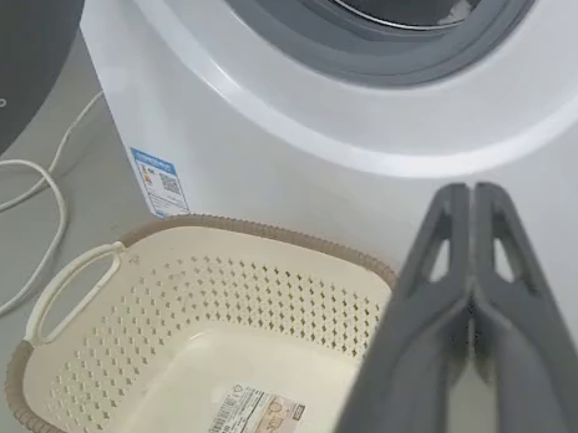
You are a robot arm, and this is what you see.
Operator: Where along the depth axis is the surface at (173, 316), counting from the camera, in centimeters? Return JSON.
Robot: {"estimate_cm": 72.1}
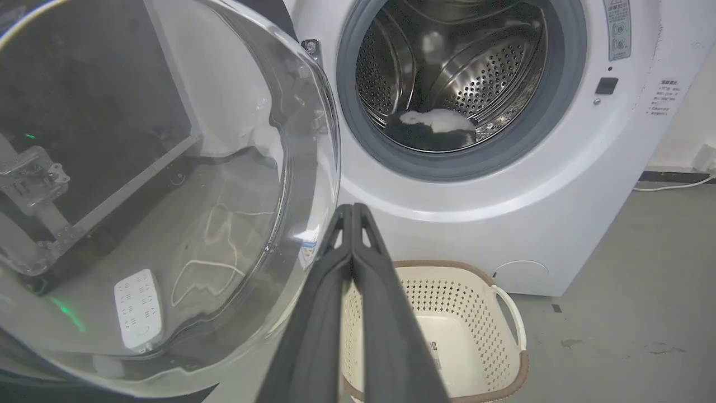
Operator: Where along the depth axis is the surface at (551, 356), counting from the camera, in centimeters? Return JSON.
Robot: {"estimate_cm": 53.6}
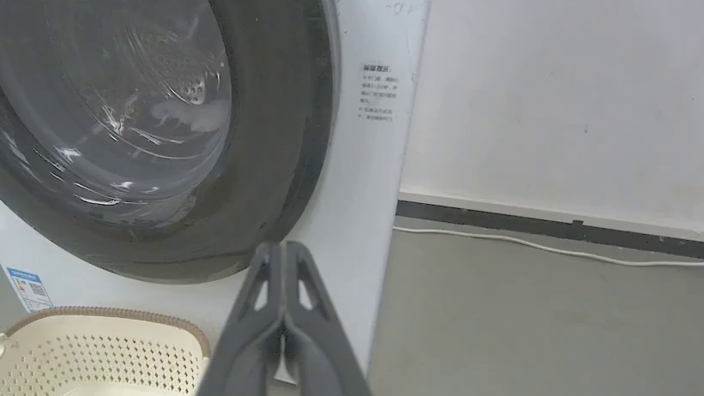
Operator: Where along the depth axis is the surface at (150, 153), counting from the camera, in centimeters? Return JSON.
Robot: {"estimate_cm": 48.0}
